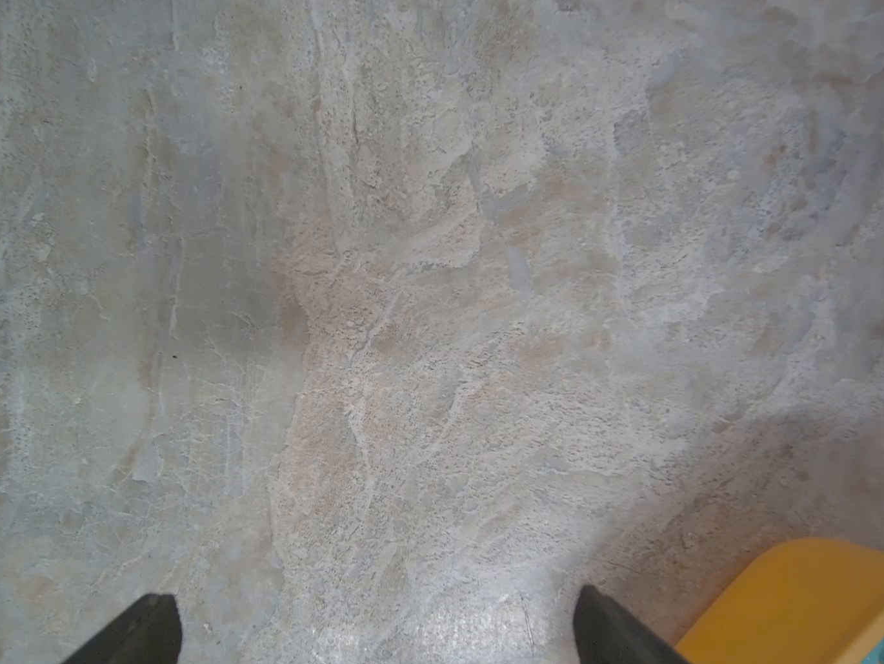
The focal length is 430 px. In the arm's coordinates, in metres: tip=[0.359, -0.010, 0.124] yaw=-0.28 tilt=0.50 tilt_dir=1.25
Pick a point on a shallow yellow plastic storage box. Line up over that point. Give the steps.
Shallow yellow plastic storage box: at (815, 602)
Going straight down, the gripper lands at: (377, 482)
Error right in the image ≈ 0.162 m
Error up in the image ≈ -0.032 m
Image right, in the arm's axes = (cos(yaw), sin(yaw)) = (cos(-0.28), sin(-0.28)) = (0.961, -0.276)
Image up, in the arm's axes = (-sin(yaw), cos(yaw)) = (0.276, 0.961)
Move = error right * image right + error up * image up = 0.162 * (0.961, -0.276) + (-0.032) * (0.276, 0.961) = (0.147, -0.075) m
Goal = tip + move = (0.359, -0.010) + (0.147, -0.075) = (0.506, -0.085) m
Distance to move = sqrt(0.147^2 + (-0.075)^2) = 0.165 m
Lined up to begin with (within 0.02 m)? 0.165 >= 0.02, so no
